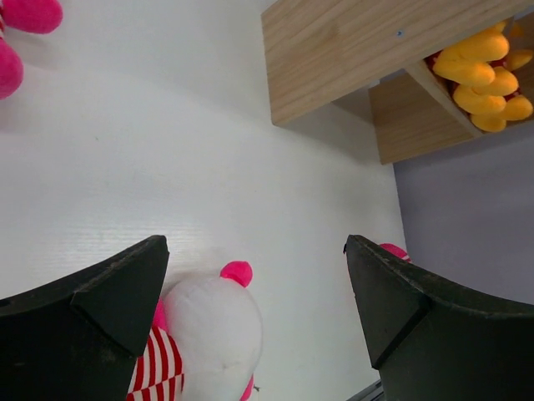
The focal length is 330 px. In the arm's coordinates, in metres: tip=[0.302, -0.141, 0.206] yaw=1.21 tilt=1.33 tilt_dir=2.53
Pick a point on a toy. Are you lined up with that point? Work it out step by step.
Toy: at (28, 16)
Where the gripper would land if it went straight down: (98, 278)
Error right in the image ≈ -0.097 m
Error up in the image ≈ 0.178 m
Image right, in the arm's axes = (cos(yaw), sin(yaw)) = (cos(1.21), sin(1.21)) = (0.353, 0.936)
Image up, in the arm's axes = (-sin(yaw), cos(yaw)) = (-0.936, 0.353)
Move = error right × image right + error up × image up = -0.097 × (0.353, 0.936) + 0.178 × (-0.936, 0.353) = (-0.201, -0.028) m
New position = tip + move = (0.302, -0.141) + (-0.201, -0.028) = (0.101, -0.169) m
Distance to move = √((-0.201)² + (-0.028)²) = 0.203 m
Lined up (within 0.02 m)? 0.203 ≥ 0.02, so no
